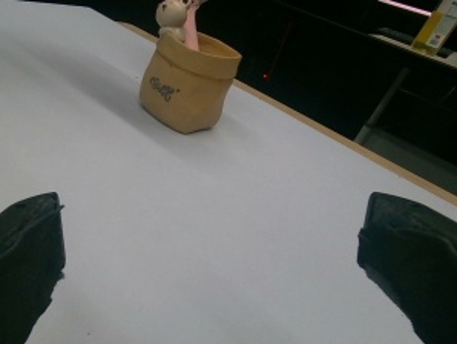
Would it be accurate to say the bottle at pixel (440,25) is farther from the camera than the small tan sack-shaped cup at pixel (189,76)?
Answer: yes
If the camera photo were rotated 180 degrees, which side of the bottle at pixel (440,25) would the small tan sack-shaped cup at pixel (189,76) appear on: left or right?
Answer: right
If a pointer moved straight across the picture from right to left, would it pass the small tan sack-shaped cup at pixel (189,76) before the bottle at pixel (440,25)?
Answer: no
If the small tan sack-shaped cup at pixel (189,76) and the bottle at pixel (440,25) were towed in a line straight toward the camera, would the bottle at pixel (440,25) be in front?
Answer: no
